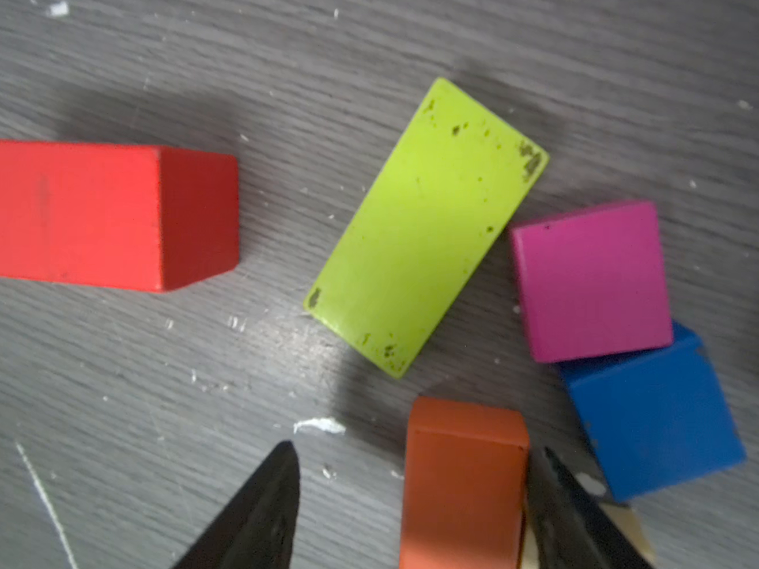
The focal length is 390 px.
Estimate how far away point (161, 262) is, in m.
0.086
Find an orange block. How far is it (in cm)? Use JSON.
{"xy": [465, 440], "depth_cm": 9.1}
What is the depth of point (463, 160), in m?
0.085
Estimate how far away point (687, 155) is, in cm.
9.1
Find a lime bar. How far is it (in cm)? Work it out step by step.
Position in the image: (461, 170)
Edge pixels: (343, 338), (496, 116)
Span in the image = √((496 − 343)² + (338 − 116)²) = 270 px
True span ≈ 6.0 cm
Depth = focal length × true span / span in the image = 390 × 6.0 / 270 = 8.7 cm
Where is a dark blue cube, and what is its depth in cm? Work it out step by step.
Position in the image: (650, 400)
Edge pixels: (588, 437), (720, 387)
Span in the image = √((720 − 588)² + (437 − 387)²) = 141 px
True span ≈ 2.9 cm
Depth = focal length × true span / span in the image = 390 × 2.9 / 141 = 8.0 cm
